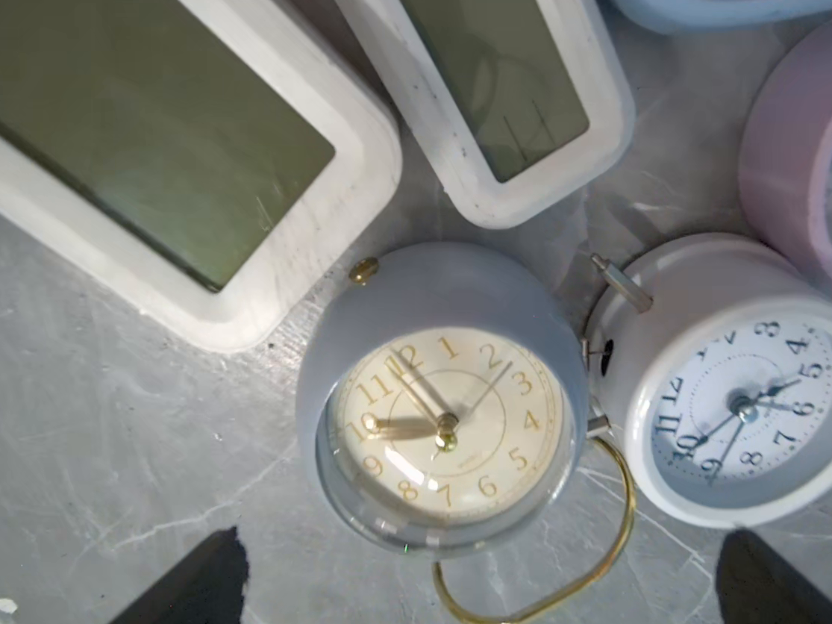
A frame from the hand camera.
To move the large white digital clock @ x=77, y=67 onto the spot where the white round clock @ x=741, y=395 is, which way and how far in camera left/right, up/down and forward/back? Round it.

16 cm right, then 7 cm down, then 6 cm forward.

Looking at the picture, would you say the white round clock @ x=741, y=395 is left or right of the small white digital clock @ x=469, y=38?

Right.

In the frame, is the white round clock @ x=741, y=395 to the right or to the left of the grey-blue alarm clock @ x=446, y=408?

Right.

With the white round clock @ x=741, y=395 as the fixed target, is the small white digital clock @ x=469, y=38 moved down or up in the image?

Down.

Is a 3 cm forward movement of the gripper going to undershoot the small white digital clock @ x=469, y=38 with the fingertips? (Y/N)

Y.

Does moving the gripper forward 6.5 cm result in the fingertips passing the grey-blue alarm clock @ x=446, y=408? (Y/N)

Y.

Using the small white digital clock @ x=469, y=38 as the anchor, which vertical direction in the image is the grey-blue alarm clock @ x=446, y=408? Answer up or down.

Down.

